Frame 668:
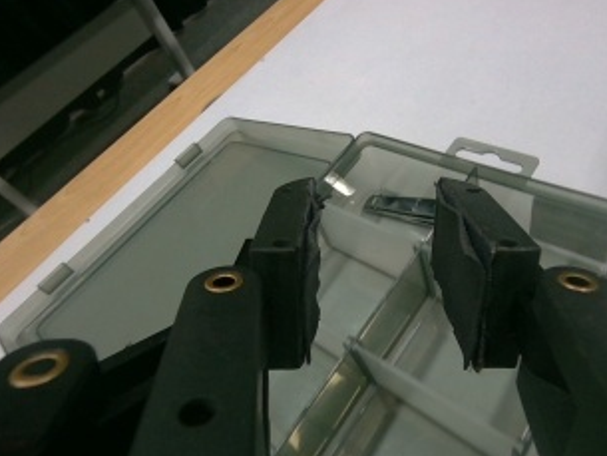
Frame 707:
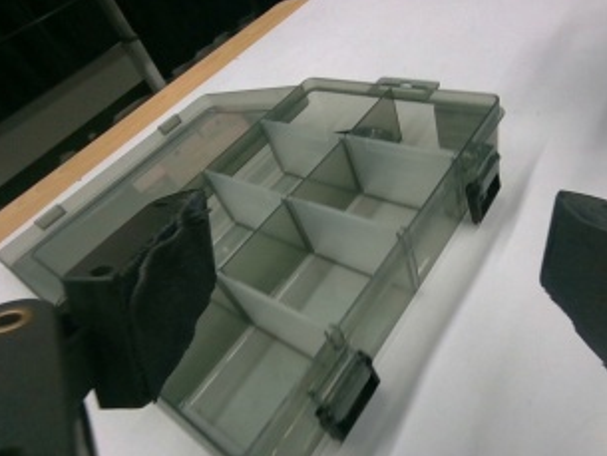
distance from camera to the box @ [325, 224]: 19.8 cm
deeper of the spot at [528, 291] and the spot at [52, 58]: the spot at [52, 58]
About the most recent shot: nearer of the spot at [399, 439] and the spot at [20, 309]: the spot at [20, 309]
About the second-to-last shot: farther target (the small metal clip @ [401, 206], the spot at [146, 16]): the spot at [146, 16]
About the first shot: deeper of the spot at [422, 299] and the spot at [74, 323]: the spot at [74, 323]
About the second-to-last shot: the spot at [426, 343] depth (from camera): 18.6 cm
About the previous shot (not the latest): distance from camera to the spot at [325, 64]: 35.7 cm
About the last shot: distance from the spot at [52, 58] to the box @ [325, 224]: 188.2 cm
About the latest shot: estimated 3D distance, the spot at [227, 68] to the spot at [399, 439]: 39.7 cm
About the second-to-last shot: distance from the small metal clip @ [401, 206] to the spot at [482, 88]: 11.4 cm
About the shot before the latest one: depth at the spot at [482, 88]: 27.6 cm
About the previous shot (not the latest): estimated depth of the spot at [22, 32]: 162.1 cm
